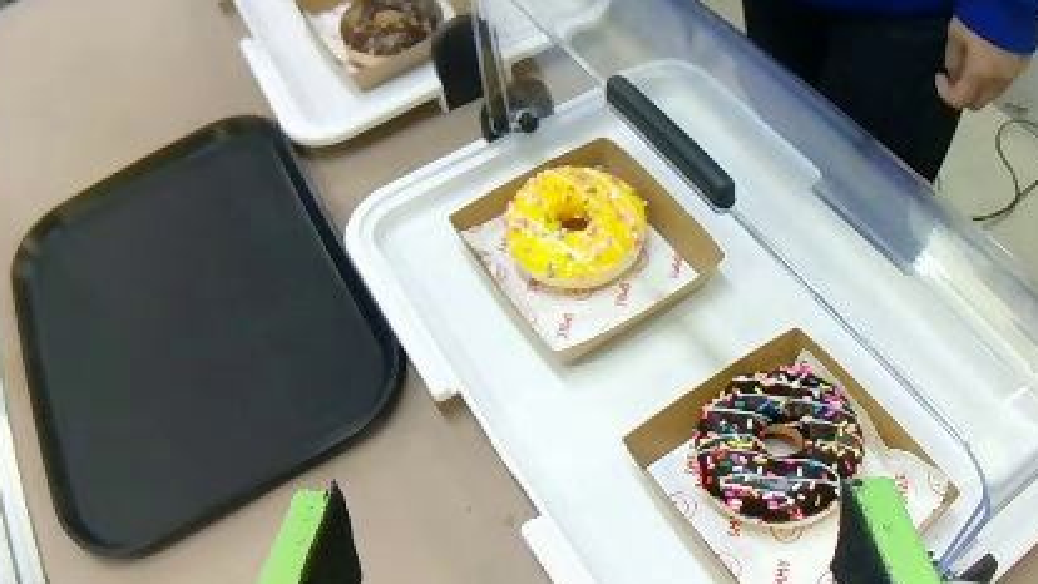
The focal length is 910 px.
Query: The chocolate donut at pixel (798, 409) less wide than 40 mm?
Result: No
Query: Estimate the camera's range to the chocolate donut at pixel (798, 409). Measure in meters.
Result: 0.49 m
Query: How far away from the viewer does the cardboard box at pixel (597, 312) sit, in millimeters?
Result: 580 mm
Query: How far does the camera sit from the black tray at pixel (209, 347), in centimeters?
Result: 58 cm
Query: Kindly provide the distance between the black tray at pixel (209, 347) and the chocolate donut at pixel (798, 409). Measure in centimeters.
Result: 40 cm
